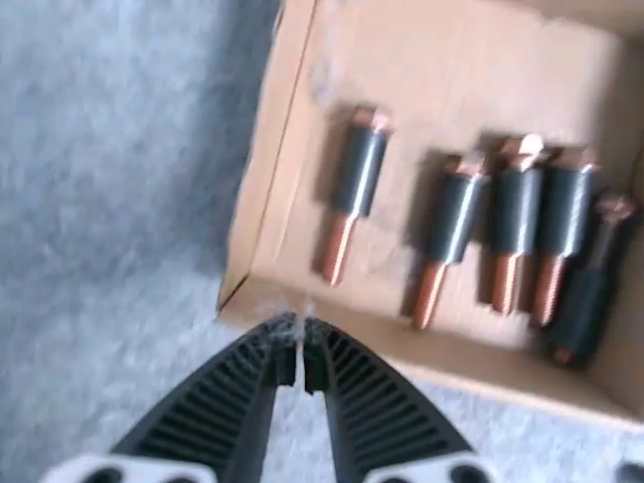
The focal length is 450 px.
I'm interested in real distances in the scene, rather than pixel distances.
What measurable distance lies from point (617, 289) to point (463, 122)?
0.316 ft

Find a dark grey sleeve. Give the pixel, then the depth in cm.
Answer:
(360,173), 18.0 cm

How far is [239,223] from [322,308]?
56 mm

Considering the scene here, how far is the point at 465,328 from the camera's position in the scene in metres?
0.201

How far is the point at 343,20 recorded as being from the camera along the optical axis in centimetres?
19.1

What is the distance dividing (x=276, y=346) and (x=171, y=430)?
0.035 metres

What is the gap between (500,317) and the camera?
0.201 meters

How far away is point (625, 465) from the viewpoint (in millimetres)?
205

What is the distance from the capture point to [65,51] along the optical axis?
0.193 m

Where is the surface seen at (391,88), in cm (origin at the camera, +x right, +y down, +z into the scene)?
(2.4, -6.5, 19.3)

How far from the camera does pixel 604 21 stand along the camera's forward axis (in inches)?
7.40

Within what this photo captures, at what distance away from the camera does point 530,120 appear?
0.195 meters

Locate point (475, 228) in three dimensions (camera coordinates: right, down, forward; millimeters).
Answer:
(61, -6, 197)

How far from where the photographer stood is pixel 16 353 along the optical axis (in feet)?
0.671

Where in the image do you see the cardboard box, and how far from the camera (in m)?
(292, 131), 0.194 m

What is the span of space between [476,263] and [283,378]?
11.4 cm
